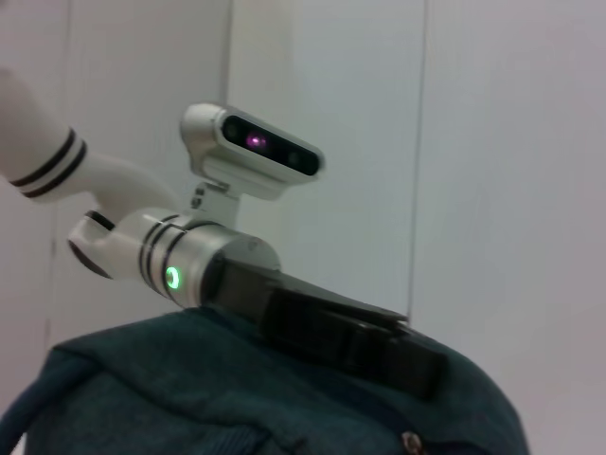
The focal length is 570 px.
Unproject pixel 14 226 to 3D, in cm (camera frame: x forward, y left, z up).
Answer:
(114.1, 58.0, 0.6)

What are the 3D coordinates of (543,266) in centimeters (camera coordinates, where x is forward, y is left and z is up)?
(53.3, -21.6, -3.5)

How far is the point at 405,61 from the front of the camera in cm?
71.3

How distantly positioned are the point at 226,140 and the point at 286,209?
65.0cm

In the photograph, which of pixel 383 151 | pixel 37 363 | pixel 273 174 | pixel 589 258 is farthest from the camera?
pixel 37 363

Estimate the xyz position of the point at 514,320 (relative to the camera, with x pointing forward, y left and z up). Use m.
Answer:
(0.562, -0.200, -0.089)

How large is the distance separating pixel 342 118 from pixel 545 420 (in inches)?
19.02

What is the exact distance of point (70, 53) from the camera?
3.755ft

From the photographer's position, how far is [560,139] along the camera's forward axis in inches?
20.48

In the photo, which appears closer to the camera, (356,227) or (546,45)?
(546,45)

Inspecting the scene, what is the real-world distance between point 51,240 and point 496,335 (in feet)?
3.017

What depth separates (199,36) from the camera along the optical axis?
48.75 inches

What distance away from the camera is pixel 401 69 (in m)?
0.718

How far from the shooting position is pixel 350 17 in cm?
82.0

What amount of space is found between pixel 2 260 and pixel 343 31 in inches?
31.47

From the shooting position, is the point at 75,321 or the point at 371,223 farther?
the point at 75,321

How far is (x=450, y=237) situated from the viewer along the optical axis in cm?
63.9

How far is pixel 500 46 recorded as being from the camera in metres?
0.581

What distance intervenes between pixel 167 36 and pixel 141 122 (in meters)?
0.189

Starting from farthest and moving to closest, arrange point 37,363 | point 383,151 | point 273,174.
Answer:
point 37,363, point 383,151, point 273,174

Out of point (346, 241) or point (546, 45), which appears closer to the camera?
point (546, 45)

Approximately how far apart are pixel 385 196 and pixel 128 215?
1.346 ft

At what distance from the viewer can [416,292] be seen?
0.689m
